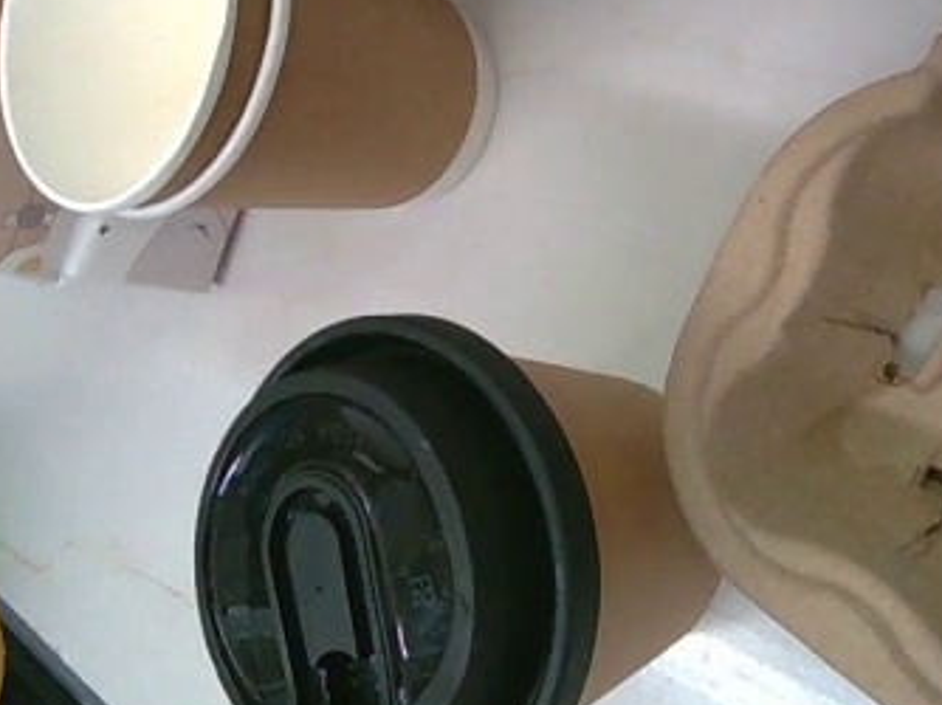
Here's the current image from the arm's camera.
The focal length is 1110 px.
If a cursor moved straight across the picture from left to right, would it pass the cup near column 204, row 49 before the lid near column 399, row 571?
yes
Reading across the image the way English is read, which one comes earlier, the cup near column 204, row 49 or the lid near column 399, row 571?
the cup
